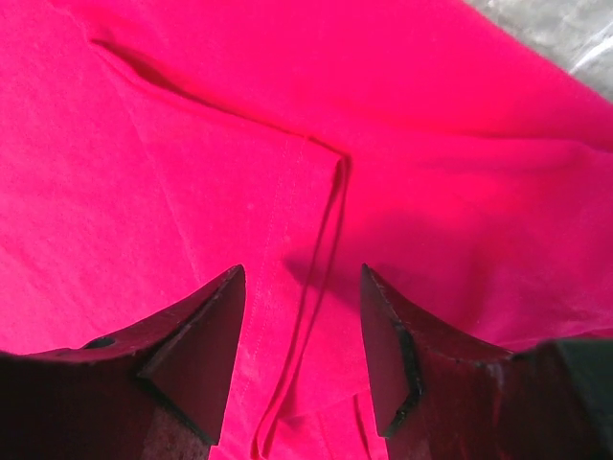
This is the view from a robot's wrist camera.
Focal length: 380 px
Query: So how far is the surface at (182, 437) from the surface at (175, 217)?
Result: approx 11.9 centimetres
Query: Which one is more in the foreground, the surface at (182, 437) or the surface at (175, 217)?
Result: The surface at (182, 437) is in front.
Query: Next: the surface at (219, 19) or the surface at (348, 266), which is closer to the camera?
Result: The surface at (219, 19) is closer to the camera.
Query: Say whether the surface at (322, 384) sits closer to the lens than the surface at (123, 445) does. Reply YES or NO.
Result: NO
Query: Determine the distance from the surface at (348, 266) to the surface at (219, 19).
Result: It comes to 10.7 centimetres.
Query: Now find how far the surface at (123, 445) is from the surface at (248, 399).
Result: It's about 16.4 centimetres.
